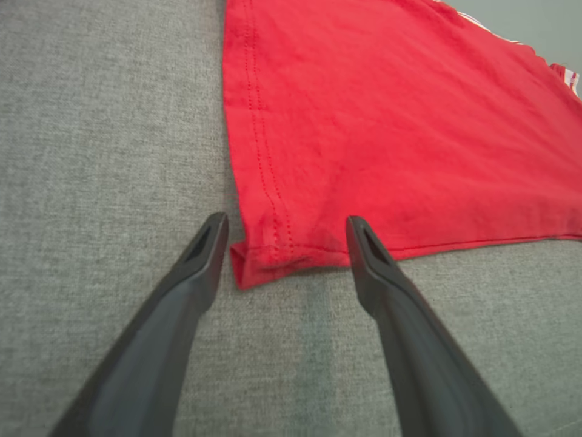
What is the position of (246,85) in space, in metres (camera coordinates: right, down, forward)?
(-0.022, -0.065, 0.141)

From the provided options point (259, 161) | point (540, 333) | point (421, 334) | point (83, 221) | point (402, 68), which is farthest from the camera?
point (402, 68)

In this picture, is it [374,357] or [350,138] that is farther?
[350,138]

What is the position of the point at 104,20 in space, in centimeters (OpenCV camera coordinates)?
(-9.2, -9.7, 13.4)

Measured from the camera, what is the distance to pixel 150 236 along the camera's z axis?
100 mm

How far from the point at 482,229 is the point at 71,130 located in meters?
0.191

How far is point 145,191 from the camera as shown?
106mm

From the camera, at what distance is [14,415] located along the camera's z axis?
72 millimetres

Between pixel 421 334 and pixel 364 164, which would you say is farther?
pixel 364 164

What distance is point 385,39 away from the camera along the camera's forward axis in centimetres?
20.8

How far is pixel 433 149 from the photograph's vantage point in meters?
0.170

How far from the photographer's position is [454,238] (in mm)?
147

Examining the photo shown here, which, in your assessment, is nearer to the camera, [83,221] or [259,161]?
[83,221]

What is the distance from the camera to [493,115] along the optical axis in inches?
8.51

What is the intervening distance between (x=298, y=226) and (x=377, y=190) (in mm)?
50

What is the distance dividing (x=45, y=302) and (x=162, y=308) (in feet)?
0.149

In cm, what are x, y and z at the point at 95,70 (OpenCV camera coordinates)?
(-8.5, -6.4, 11.9)

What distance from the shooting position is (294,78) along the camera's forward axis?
0.156 meters

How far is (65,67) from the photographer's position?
0.115 metres

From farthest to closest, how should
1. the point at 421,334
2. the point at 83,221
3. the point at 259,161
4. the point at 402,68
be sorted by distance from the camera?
the point at 402,68 > the point at 259,161 > the point at 83,221 > the point at 421,334

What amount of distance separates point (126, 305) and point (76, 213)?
0.036 metres

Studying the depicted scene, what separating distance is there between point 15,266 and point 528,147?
0.290 meters

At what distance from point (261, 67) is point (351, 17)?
104 mm
